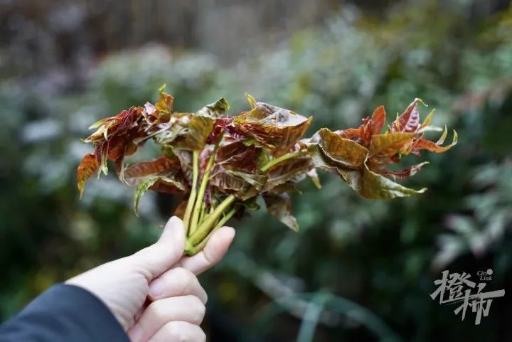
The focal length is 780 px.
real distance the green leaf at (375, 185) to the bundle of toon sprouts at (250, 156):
82 mm.
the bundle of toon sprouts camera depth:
491 mm.
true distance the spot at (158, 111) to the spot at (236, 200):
75 mm.
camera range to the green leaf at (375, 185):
463 mm.
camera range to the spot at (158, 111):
485 mm.
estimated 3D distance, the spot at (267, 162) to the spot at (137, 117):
86 mm.
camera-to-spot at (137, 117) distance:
490 mm.
